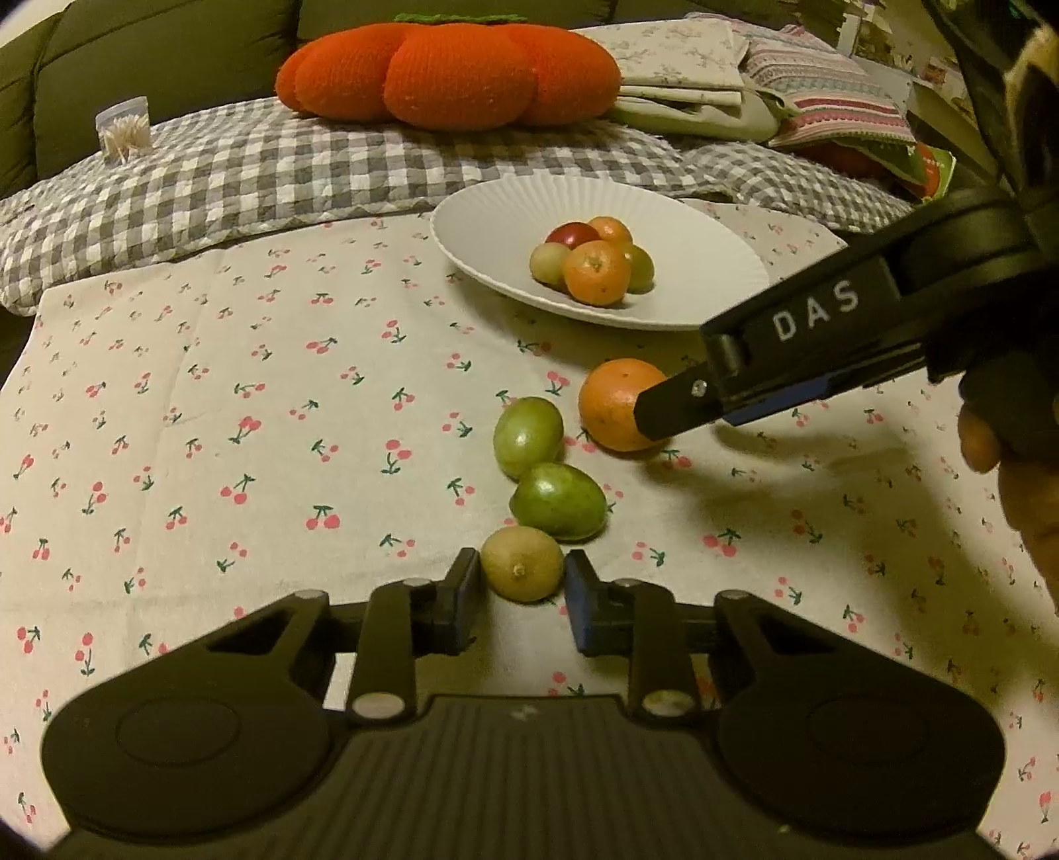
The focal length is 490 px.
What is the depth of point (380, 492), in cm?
18.7
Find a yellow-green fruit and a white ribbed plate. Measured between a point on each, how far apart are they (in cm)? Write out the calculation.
Yellow-green fruit: at (520, 559), depth ≈ 14.4 cm
White ribbed plate: at (487, 228), depth ≈ 29.7 cm
Gap in the image plane ≈ 17.6 cm
Depth gap = 29.7 - 14.4 = 15.3 cm
Total distance = √(gap in the image plane² + depth gap²) = √(17.6² + 15.3²) = 23.3 cm
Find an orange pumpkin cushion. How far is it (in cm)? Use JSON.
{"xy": [424, 76], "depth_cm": 30.1}
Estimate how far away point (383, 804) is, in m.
0.042
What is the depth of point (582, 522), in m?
0.169
